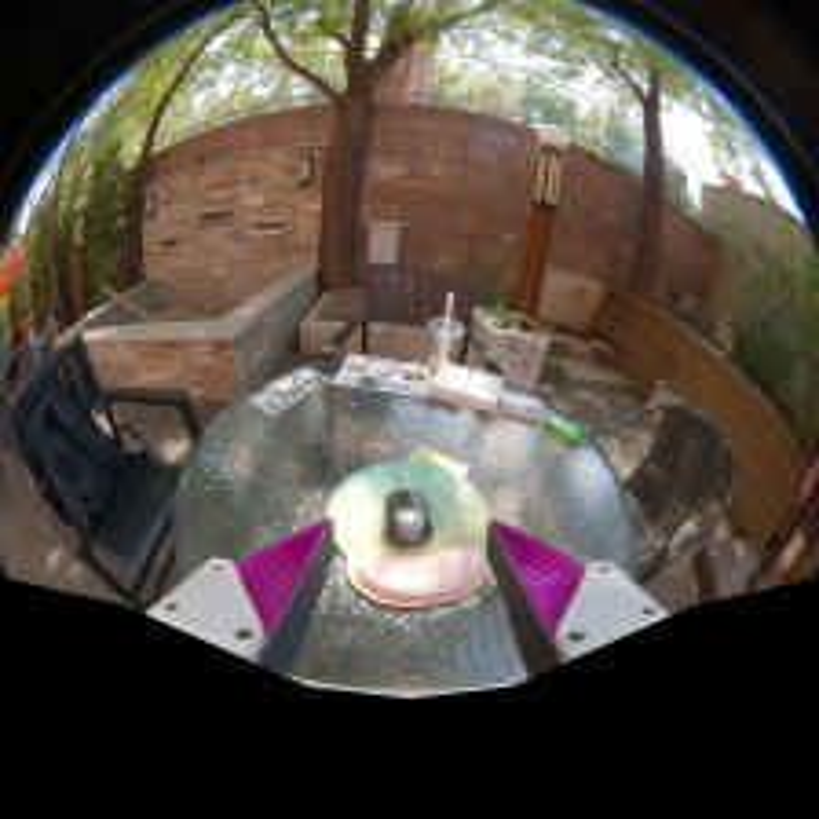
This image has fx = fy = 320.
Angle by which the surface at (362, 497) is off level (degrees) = 2
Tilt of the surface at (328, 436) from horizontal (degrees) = 0
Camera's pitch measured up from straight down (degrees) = 55
